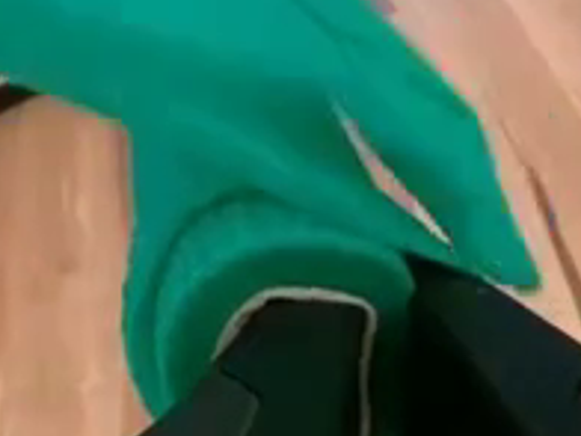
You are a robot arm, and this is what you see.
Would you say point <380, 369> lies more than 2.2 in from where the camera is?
Yes

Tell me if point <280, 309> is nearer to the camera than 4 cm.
No

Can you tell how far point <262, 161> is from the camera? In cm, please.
10.3 cm

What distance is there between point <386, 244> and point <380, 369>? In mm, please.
12 mm

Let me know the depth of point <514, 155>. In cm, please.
46.1 cm

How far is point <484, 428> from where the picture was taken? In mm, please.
74 mm

